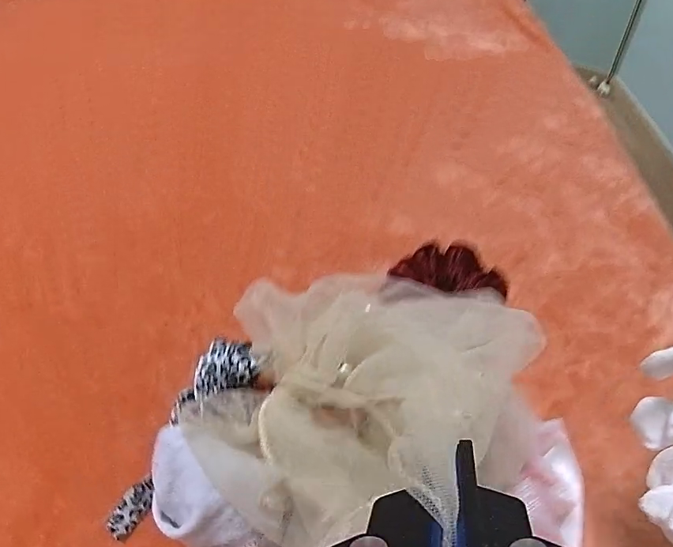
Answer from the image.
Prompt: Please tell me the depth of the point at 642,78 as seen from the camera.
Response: around 1545 mm

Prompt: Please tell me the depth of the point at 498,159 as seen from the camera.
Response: around 421 mm

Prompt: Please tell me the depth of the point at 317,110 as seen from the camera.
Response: around 451 mm

